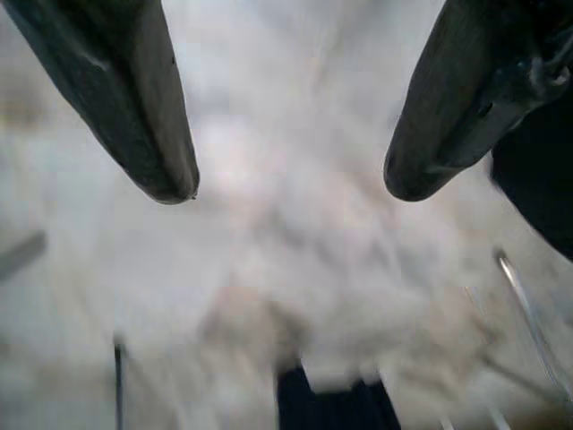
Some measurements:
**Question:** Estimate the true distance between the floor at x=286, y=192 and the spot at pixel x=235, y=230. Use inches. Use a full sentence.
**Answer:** The real-world distance between the floor at x=286, y=192 and the spot at pixel x=235, y=230 is approximately 5.4 inches.

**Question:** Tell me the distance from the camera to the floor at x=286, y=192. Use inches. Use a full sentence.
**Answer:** From where the picture was taken, the floor at x=286, y=192 is about 29.6 inches away.

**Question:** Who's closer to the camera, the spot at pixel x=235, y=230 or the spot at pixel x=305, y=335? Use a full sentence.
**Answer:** Weighing the spot at pixel x=235, y=230 against the spot at pixel x=305, y=335 for camera distance, the nearer is the spot at pixel x=235, y=230.

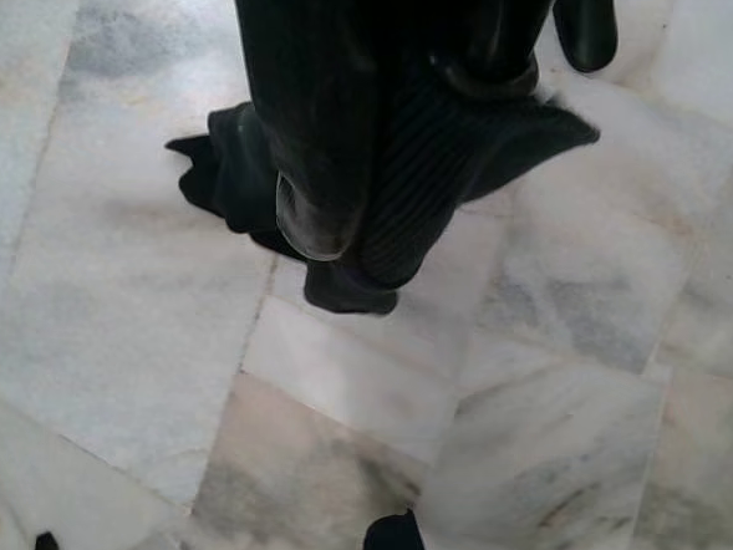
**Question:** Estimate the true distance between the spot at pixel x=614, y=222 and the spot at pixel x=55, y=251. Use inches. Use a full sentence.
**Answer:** The real-world distance between the spot at pixel x=614, y=222 and the spot at pixel x=55, y=251 is approximately 26.1 inches.

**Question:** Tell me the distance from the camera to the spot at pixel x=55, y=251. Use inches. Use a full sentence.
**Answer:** From where the picture was taken, the spot at pixel x=55, y=251 is about 22.3 inches away.

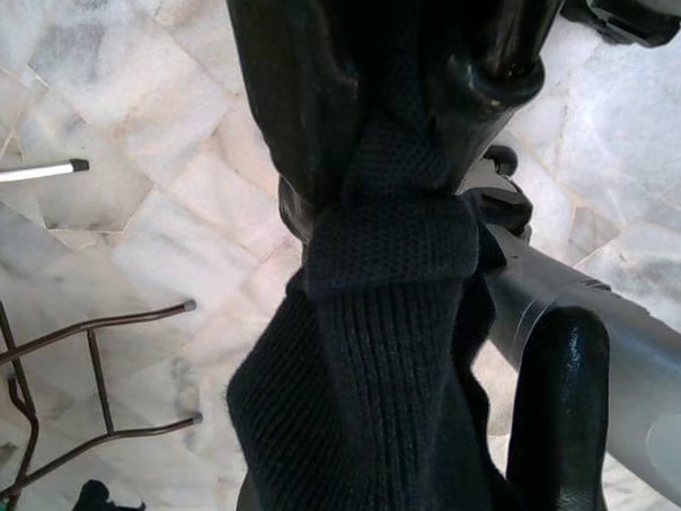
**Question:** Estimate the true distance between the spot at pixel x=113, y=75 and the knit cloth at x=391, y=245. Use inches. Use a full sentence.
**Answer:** The real-world distance between the spot at pixel x=113, y=75 and the knit cloth at x=391, y=245 is approximately 35.3 inches.

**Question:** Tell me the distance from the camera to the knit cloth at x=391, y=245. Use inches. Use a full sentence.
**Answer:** From where the picture was taken, the knit cloth at x=391, y=245 is about 2.3 inches away.

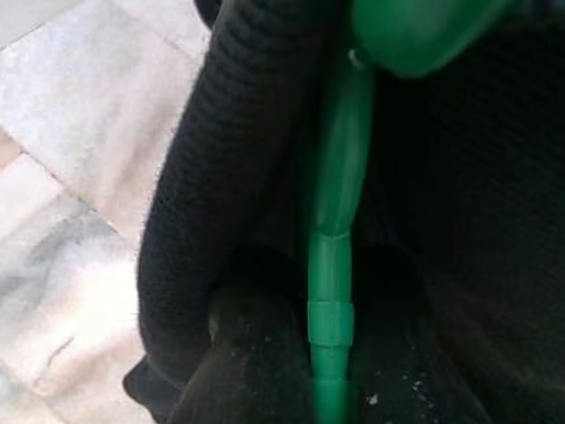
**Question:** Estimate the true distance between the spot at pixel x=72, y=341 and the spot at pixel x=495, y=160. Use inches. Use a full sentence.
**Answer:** The real-world distance between the spot at pixel x=72, y=341 and the spot at pixel x=495, y=160 is approximately 32.3 inches.

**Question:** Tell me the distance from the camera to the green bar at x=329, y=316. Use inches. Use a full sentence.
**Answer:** From where the picture was taken, the green bar at x=329, y=316 is about 2.7 inches away.

